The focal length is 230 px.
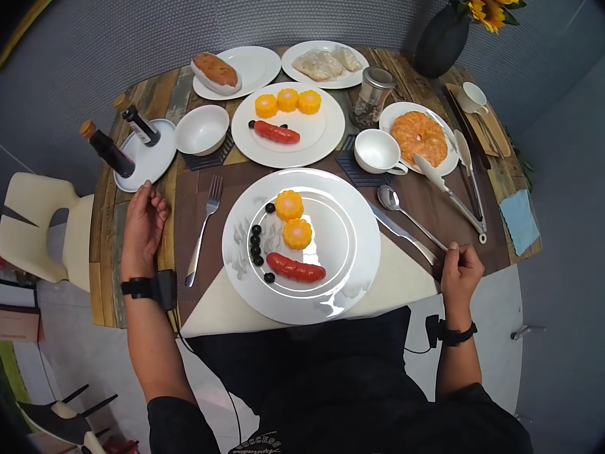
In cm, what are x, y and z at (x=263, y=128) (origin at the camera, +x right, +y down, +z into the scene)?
(-7.4, -18.4, 40.9)

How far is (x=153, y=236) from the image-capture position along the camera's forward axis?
0.353 metres

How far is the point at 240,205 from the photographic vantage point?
0.386 meters

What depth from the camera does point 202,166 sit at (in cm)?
41.9

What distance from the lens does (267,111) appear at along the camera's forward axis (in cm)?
41.8

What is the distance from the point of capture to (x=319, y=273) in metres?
0.349

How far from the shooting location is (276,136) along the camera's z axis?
1.327ft

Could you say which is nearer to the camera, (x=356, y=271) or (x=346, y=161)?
(x=356, y=271)

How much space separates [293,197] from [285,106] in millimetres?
206

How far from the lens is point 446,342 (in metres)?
0.352

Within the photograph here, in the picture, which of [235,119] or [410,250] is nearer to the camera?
[410,250]

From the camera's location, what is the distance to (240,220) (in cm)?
38.1

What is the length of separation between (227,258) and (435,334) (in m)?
0.425

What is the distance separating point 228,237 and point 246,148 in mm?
171

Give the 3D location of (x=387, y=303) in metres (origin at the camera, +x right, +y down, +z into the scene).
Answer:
(0.144, 0.132, 0.368)

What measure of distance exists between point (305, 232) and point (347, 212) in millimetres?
82

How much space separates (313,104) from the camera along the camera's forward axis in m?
0.415

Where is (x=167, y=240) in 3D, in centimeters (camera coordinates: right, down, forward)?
(-25.1, 2.5, 38.1)

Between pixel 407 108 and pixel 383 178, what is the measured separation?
0.209 m

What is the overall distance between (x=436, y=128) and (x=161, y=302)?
24.80 inches
